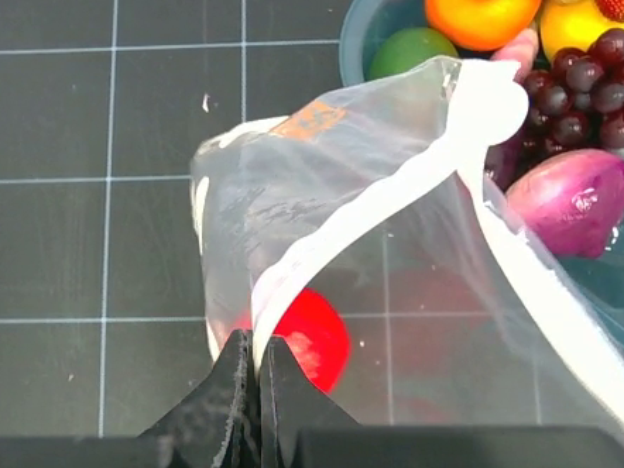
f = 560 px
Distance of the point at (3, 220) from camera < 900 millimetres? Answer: Yes.
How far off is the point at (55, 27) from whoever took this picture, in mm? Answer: About 442 millimetres.
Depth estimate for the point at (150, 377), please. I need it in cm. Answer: It's about 38.6 centimetres away.
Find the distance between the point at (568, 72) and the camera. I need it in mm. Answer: Looks like 355 millimetres.
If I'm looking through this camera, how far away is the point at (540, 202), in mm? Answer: It's roughly 335 millimetres from the lens.
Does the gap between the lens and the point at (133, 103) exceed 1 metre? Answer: No.
